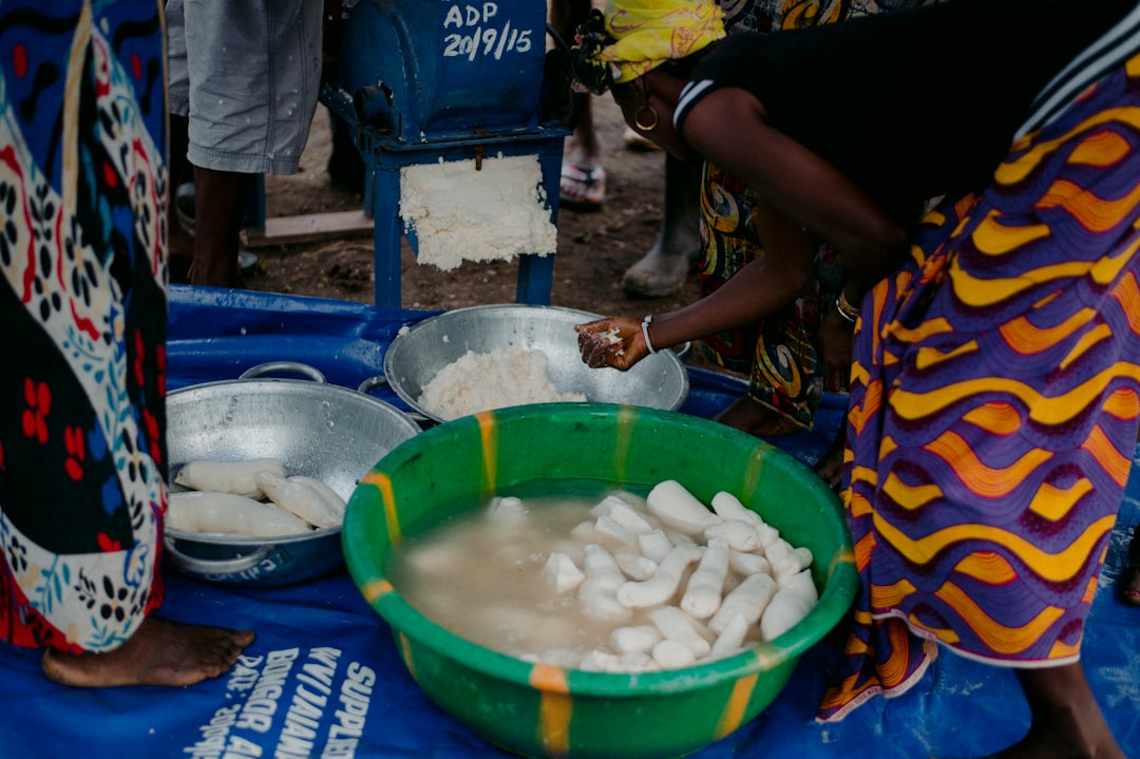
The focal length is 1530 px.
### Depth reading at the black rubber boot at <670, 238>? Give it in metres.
3.06

